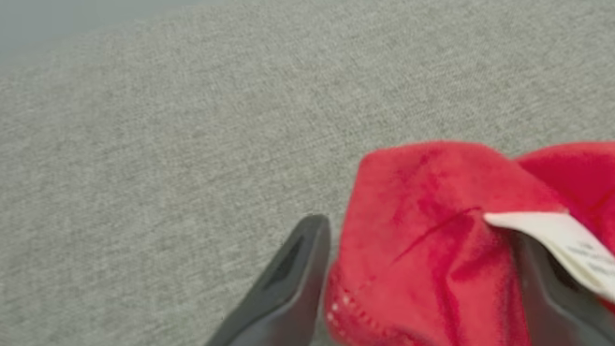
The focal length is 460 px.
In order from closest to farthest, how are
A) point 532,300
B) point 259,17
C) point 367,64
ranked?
point 532,300 < point 367,64 < point 259,17

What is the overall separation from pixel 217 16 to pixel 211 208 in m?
0.105

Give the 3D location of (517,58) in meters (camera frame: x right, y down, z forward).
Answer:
(0.070, -0.039, 0.146)

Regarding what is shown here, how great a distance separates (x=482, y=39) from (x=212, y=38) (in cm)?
10.2

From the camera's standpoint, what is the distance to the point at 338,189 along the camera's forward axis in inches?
4.84

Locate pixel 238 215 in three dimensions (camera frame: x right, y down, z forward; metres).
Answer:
(-0.017, 0.011, 0.124)

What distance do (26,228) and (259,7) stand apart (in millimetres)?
121

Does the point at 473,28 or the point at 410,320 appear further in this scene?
the point at 473,28

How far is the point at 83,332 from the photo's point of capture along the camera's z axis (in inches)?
4.34

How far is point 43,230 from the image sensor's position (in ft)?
0.439

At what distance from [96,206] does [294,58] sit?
0.259 ft

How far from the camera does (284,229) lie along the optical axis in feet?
0.388

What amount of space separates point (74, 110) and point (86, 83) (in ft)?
0.053

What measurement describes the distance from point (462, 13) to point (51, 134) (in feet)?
0.483

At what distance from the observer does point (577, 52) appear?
14.3 cm

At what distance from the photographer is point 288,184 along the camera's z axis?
0.419 ft

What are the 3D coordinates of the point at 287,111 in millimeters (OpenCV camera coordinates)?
(-5, -19, 148)

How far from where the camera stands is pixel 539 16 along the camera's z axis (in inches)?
6.34

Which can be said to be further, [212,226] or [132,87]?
[132,87]

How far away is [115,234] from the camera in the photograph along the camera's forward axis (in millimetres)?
128

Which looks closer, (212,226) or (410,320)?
(410,320)

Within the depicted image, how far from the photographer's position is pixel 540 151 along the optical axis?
108 mm

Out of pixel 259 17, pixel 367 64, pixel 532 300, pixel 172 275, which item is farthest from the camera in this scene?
pixel 259 17
